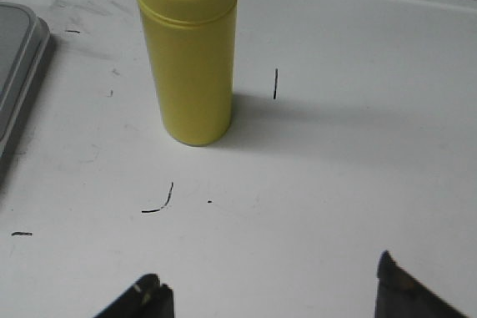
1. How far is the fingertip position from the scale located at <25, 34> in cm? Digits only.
36.4
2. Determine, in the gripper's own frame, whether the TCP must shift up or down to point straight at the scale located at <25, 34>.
up
